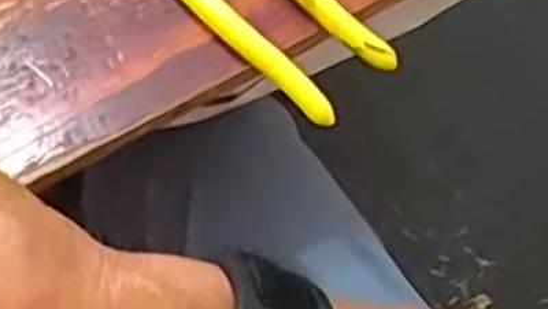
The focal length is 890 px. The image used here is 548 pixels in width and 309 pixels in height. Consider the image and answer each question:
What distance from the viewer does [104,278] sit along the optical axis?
9.38 inches

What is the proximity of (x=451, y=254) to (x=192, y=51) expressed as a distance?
80.2 centimetres

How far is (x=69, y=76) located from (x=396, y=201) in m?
0.893

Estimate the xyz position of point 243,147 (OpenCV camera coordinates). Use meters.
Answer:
(-0.017, -0.004, 0.476)

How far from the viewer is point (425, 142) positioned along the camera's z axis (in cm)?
116.7

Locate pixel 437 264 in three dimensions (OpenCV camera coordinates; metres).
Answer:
(0.197, 0.132, 1.131)

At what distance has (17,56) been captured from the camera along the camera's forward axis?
1.194ft

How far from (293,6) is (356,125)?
802 millimetres

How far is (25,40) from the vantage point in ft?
1.204

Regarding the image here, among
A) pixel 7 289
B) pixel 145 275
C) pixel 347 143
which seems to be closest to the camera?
pixel 7 289

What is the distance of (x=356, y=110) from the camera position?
117.4cm

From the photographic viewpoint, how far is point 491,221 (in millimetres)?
1173

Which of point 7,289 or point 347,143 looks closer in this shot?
point 7,289

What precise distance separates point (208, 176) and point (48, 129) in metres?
0.137

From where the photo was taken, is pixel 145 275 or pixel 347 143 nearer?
pixel 145 275

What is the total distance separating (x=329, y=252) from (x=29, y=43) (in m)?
0.205

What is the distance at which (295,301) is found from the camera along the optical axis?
0.885 ft

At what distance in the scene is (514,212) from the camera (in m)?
1.155

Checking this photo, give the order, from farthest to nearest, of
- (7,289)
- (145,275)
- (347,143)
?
1. (347,143)
2. (145,275)
3. (7,289)

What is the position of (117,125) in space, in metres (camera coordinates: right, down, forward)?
(-0.065, -0.012, 0.365)

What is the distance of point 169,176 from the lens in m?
0.480
